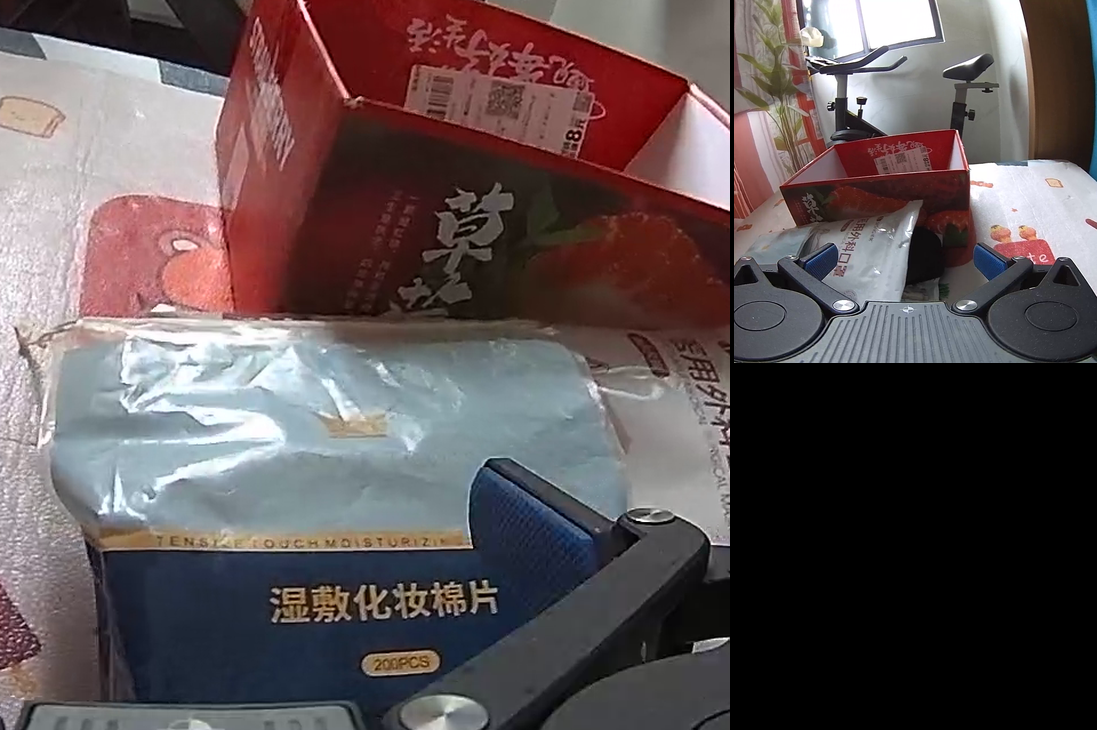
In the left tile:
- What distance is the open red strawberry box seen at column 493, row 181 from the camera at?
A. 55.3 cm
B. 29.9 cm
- B. 29.9 cm
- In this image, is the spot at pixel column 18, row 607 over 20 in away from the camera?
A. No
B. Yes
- A. No
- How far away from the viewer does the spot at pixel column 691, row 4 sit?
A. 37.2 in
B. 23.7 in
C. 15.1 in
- A. 37.2 in
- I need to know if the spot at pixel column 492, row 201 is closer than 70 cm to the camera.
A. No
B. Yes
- B. Yes
